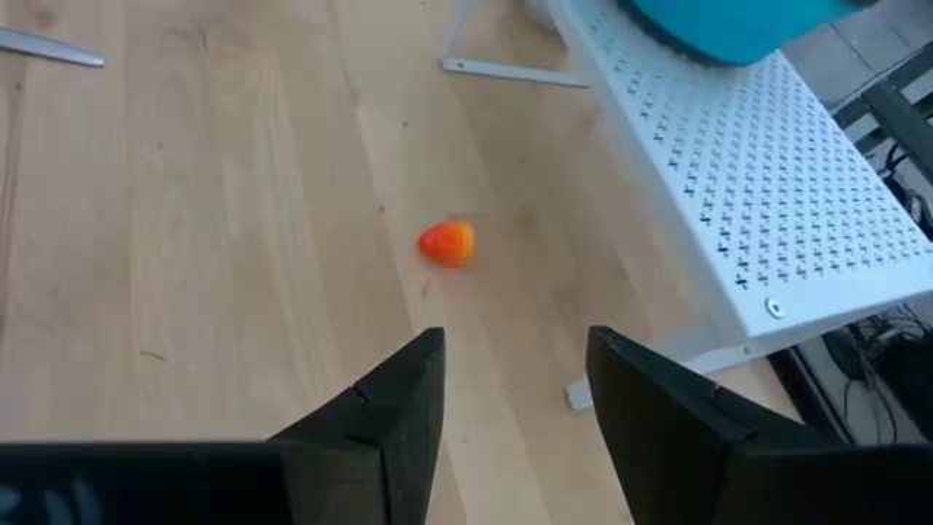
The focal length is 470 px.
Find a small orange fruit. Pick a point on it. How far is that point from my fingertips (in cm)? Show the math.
Where the fingertips would meet: at (513, 345), depth ≈ 10.9 cm
Small orange fruit: at (448, 242), depth ≈ 29.8 cm
Ahead = object depth - fingertip depth = 29.8 - 10.9 = 18.9 cm
Right of the fingertips ≈ -2.3 cm
Down from the fingertips ≈ -3.3 cm
Distance = √(ahead² + right² + down²) = √(18.9² + (-2.3)² + (-3.3)²) = 19.3 cm
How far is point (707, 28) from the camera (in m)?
0.260
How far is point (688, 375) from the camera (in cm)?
7.8
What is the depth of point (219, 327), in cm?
23.9
